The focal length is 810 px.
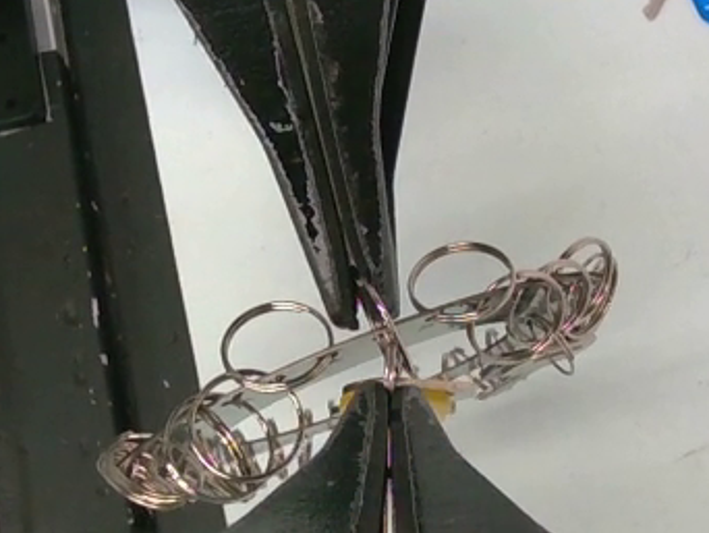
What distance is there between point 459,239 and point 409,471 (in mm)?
323

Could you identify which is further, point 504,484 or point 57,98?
point 57,98

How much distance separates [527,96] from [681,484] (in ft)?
0.703

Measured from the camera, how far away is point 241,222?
0.420 m

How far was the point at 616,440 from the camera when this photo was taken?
1.244 feet

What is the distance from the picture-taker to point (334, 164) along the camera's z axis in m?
0.143

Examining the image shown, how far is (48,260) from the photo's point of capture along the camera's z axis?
1.351 feet

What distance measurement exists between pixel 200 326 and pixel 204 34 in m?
0.286

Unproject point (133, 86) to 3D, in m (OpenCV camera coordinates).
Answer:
(-0.119, -0.097, 0.450)

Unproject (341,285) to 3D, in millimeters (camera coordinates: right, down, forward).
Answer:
(-2, 4, 157)

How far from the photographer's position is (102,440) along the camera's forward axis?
1.259ft

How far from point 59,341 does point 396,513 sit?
345mm

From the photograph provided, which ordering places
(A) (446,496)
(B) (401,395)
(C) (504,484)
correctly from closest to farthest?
(A) (446,496) → (B) (401,395) → (C) (504,484)

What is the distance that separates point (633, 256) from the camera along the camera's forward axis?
1.337 ft

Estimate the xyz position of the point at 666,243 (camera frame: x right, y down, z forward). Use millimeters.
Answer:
(160, -12, 409)

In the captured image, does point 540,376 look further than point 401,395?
Yes

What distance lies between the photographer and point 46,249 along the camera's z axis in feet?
1.357

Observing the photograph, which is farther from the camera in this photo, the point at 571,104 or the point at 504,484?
the point at 571,104

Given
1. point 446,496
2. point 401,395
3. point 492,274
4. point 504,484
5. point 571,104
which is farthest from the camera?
point 571,104

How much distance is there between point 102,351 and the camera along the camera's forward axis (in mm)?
398

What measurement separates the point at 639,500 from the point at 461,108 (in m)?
0.219

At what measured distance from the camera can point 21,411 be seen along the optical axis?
389 millimetres

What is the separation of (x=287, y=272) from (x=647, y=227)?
18.6 centimetres
